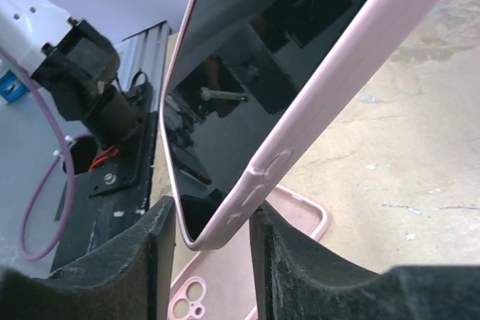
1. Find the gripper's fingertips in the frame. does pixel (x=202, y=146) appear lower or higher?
higher
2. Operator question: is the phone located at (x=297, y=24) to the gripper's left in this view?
no
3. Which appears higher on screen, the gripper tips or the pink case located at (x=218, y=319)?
the gripper tips
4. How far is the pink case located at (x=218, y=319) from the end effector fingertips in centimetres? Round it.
17 cm
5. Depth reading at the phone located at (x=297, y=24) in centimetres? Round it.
8 cm
